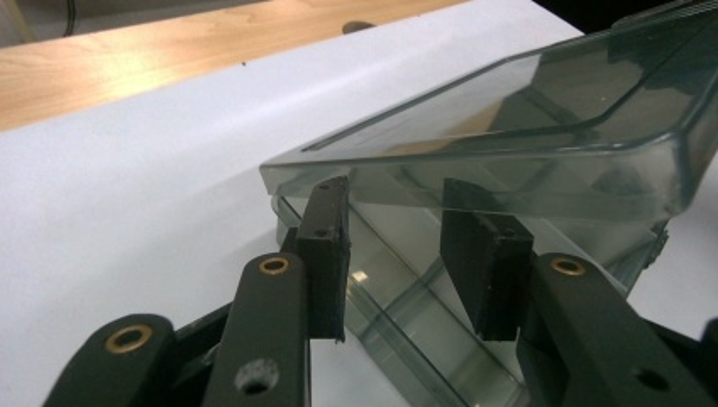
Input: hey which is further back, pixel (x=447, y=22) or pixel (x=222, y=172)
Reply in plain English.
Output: That would be pixel (x=447, y=22).
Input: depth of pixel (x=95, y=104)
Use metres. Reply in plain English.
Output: The depth is 0.234 metres.
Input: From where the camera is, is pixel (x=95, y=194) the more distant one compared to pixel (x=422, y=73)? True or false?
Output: false
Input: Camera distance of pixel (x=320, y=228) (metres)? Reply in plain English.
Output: Roughly 0.082 metres from the viewpoint.
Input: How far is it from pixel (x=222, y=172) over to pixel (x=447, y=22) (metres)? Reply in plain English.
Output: Roughly 0.289 metres.
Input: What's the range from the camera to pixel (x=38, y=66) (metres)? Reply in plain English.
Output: I'd estimate 0.241 metres.
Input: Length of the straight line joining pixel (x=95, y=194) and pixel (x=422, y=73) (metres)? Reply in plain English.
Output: The distance is about 0.244 metres.
